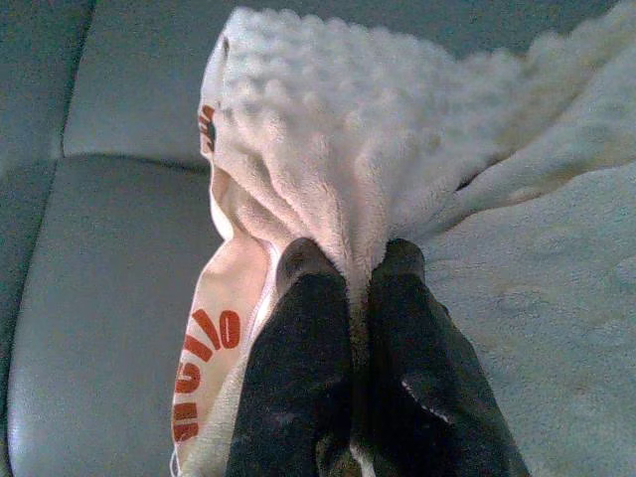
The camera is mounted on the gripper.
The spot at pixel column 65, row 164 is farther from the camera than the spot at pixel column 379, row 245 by 229 millimeters.
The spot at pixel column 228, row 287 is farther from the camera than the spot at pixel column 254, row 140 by 25 millimeters.
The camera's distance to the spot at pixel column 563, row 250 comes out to 101 millimeters.
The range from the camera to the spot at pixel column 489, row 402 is 60 millimeters.
